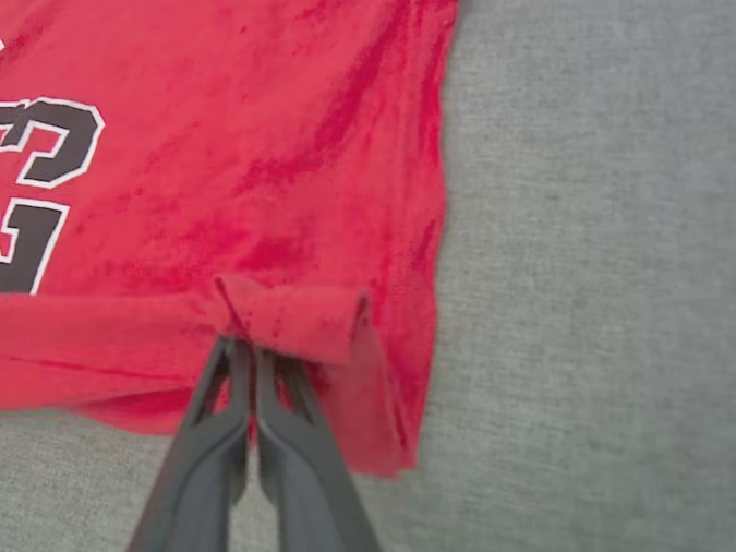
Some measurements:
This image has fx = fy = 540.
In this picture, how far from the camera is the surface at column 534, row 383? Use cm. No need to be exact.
Estimated at 15 centimetres.

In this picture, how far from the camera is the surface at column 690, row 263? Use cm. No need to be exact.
Estimated at 16 centimetres.

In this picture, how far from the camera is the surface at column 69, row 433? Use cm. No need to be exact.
Estimated at 16 centimetres.

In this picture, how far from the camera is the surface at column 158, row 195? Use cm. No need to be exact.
Estimated at 19 centimetres.

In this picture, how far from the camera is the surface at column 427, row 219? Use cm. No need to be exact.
Estimated at 17 centimetres.

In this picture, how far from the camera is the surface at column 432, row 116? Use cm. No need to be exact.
Estimated at 19 centimetres.

